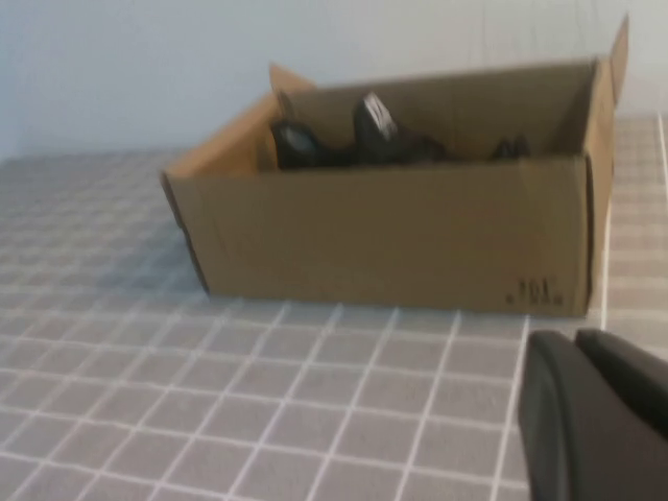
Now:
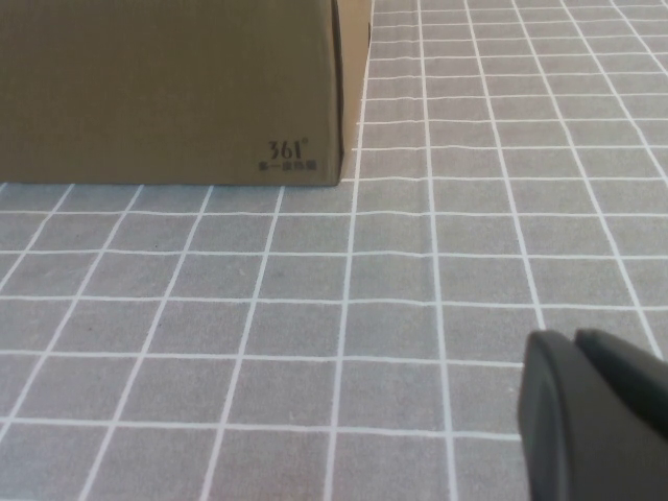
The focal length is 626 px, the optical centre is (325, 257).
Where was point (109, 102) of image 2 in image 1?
[380, 243]
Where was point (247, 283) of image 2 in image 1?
[499, 413]
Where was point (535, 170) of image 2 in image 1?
out of view
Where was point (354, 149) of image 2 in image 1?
[599, 282]
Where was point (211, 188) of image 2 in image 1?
[458, 313]
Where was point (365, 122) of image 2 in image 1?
[610, 253]
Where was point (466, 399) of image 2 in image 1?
out of view
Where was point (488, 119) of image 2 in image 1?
out of view
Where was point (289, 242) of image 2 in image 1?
hidden
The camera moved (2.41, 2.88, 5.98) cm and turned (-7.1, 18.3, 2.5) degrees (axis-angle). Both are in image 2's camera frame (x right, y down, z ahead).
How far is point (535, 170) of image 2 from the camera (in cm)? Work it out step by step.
Match in image 1: out of view, so can't triangulate
Estimated depth ≈ 41.1 cm
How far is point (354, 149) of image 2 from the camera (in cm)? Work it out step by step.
Match in image 1: (599, 282)
Lens distortion: small
Corrected for the turn = (599, 282) rotated by (7.1, -18.3, -2.5) degrees = (383, 198)
Shift in y = 198 - 149 = 49 px
Pixels from centre = 198 - 257 = -59 px
Depth = (focal length · move down - pixels from centre · move ahead) / shift = (626 · 2.88 - (-59) · 5.98) / 49 = (1802.88 - (-352.82)) / 49 = 2155.7 / 49 = 44.0 cm
